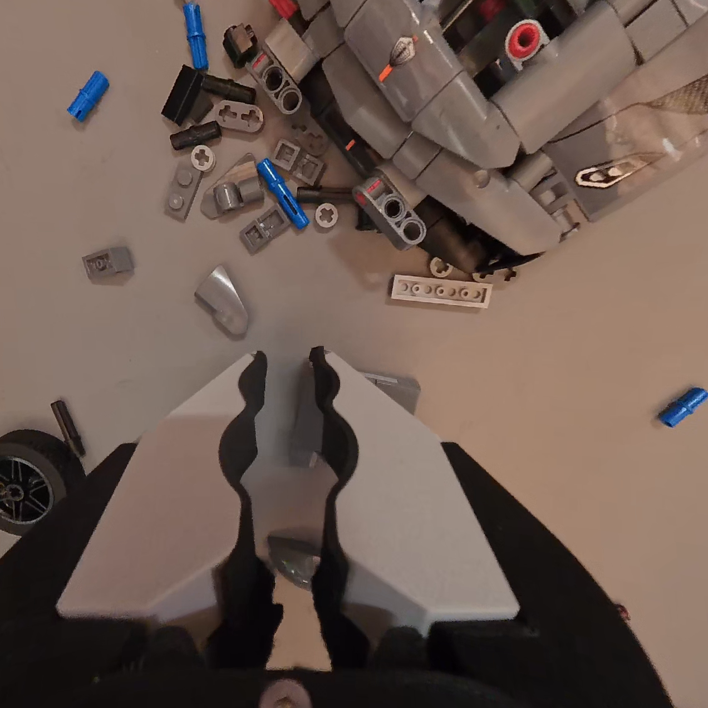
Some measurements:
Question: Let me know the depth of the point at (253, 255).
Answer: 158 mm

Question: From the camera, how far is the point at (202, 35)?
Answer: 140 mm

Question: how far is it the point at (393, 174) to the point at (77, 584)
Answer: 121 mm

